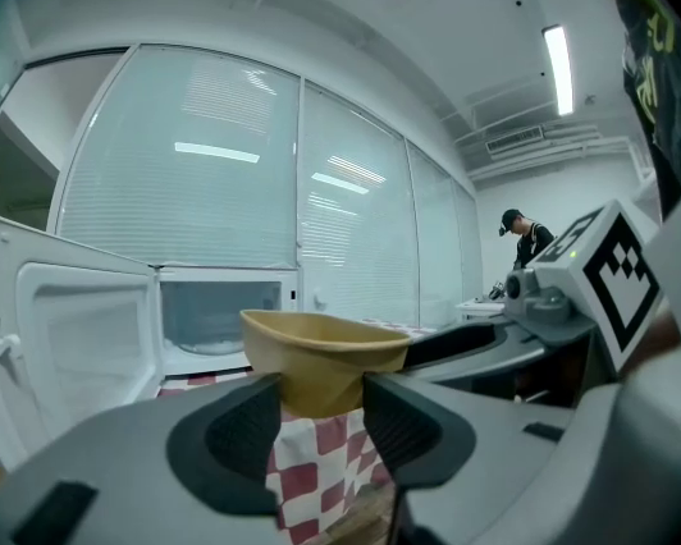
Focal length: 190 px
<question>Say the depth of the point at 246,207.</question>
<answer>753 mm</answer>
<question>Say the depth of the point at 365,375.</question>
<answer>108 mm</answer>
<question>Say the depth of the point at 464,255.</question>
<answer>2229 mm</answer>
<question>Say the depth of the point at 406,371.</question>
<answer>117 mm</answer>
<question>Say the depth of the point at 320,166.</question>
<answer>1006 mm</answer>
